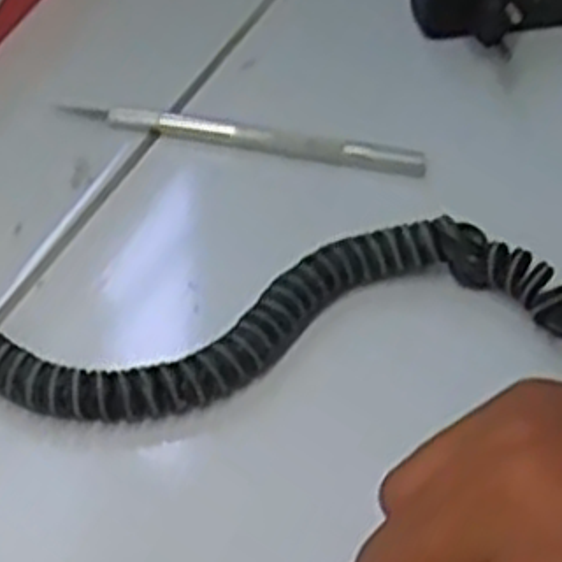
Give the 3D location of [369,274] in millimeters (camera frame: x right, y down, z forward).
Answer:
(29, -2, 383)

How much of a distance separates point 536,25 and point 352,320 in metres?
0.175

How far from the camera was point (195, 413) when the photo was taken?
1.149 feet

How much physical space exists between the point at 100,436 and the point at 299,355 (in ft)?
0.217

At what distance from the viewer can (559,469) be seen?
0.812 feet

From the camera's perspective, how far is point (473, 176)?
0.594 m

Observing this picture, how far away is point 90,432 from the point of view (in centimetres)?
34.2

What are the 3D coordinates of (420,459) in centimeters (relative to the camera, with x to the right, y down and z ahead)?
(3.5, 4.5, 30.3)

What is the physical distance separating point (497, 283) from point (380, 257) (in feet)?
0.128

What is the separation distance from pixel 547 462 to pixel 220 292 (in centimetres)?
22.6

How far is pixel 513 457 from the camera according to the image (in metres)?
0.256

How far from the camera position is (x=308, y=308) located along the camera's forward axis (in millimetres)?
365

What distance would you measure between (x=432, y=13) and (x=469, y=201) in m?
0.157

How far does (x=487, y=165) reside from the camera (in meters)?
0.587

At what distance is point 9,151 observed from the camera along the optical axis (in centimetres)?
41.2

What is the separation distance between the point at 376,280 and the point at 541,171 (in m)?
0.228

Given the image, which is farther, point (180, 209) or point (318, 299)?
point (180, 209)

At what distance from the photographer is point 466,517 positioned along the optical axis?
0.253 metres

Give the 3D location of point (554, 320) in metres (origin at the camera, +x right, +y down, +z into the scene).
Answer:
(0.084, 0.012, 0.368)
